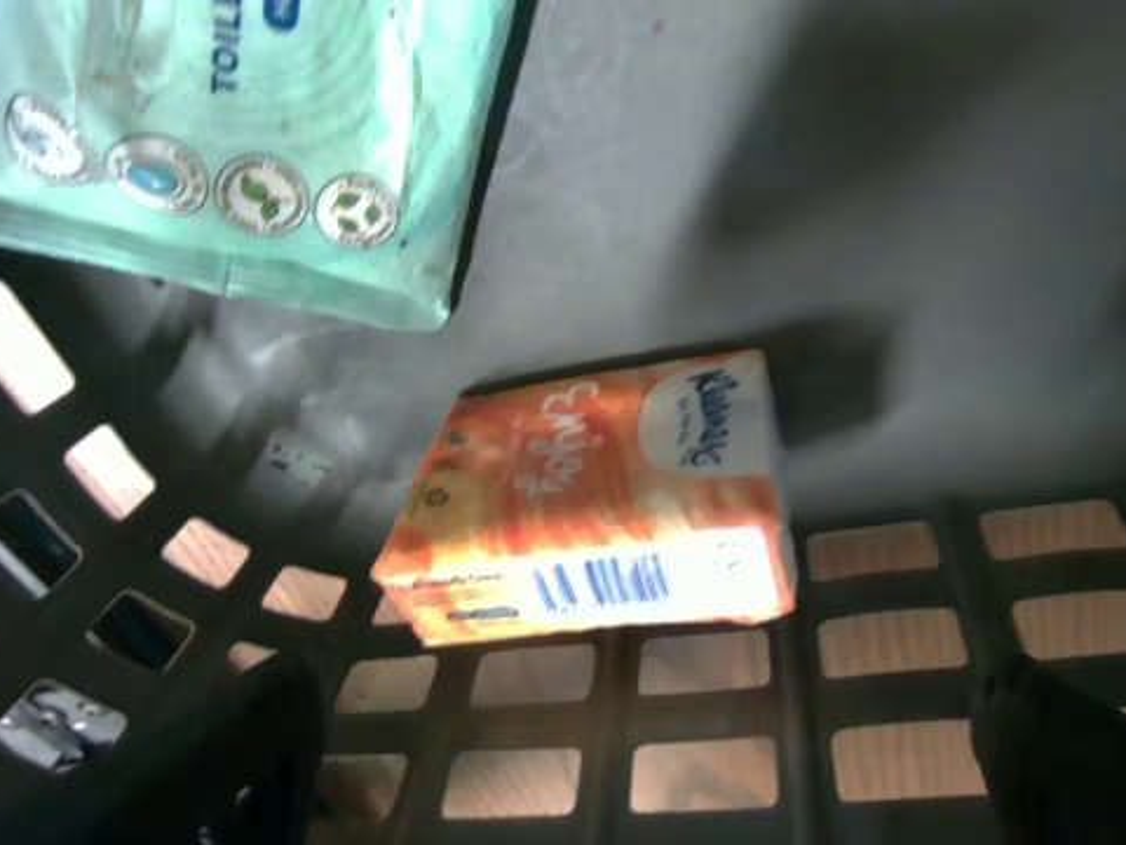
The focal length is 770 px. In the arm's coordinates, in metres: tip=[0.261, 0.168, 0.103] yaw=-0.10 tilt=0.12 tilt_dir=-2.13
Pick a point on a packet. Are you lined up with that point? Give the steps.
Packet: at (594, 517)
Where the gripper would land: (657, 444)
Error right in the picture ≈ -0.010 m
Error up in the picture ≈ -0.008 m
Picture right, in the arm's axes = (cos(yaw), sin(yaw)) = (cos(-0.10), sin(-0.10)) = (0.995, -0.100)
Picture up, in the arm's axes = (-sin(yaw), cos(yaw)) = (0.100, 0.995)
Move = error right × picture right + error up × picture up = -0.010 × (0.995, -0.100) + (-0.008) × (0.100, 0.995) = (-0.011, -0.007) m
New position = tip + move = (0.261, 0.168) + (-0.011, -0.007) = (0.250, 0.161) m
Distance to move = √((-0.011)² + (-0.007)²) = 0.013 m
Lined up (within 0.02 m)? 0.013 < 0.02, so yes
